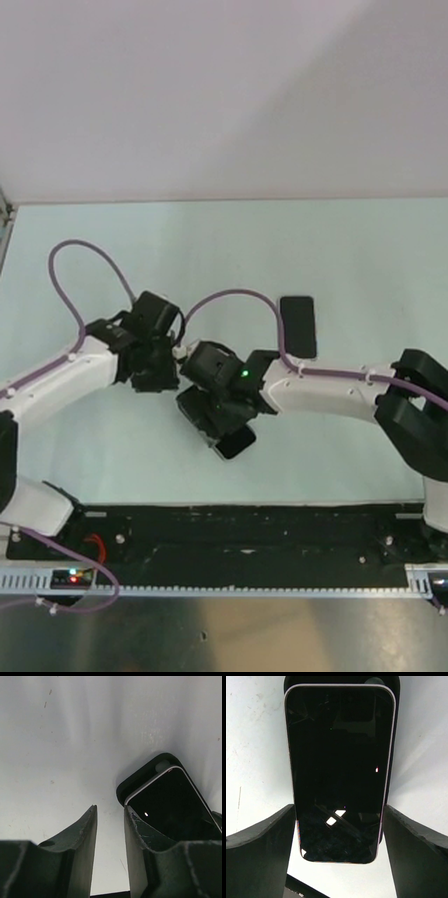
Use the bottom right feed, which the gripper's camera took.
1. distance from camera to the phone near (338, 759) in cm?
Maybe 13.3 cm.
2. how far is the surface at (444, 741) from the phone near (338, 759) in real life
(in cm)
Just about 8.1 cm.
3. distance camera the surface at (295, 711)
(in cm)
Approximately 12.0 cm.
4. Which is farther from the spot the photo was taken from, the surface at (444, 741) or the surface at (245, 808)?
The surface at (245, 808) lies farther out.
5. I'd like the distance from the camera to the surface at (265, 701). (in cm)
I'd say 13.5 cm.
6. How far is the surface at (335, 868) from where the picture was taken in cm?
I'd say 20.7 cm.
